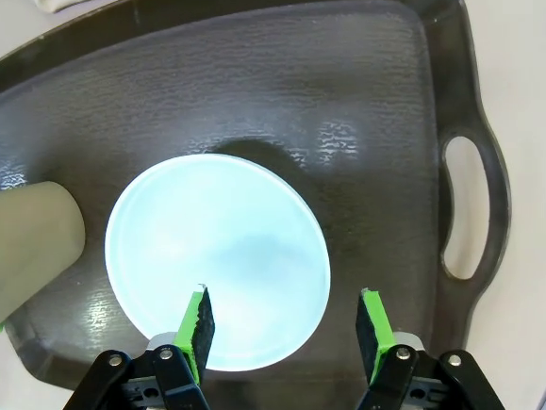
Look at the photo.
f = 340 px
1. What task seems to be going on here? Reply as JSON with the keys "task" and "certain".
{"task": "possibly picking up or placing dishware on a tray", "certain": false}
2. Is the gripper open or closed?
Open, jaws apart
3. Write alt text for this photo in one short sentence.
A pale blue round dish and a beige cylindrical object sit on a dark tray, seen from above a gripper with green-edged fingers.
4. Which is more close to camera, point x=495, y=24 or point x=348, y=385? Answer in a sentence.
Point x=495, y=24 is in front.
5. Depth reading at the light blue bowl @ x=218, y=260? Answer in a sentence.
Its depth is about 0.159 m.
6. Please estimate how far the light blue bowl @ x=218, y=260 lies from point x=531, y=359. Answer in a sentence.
They're about 0.273 m apart.
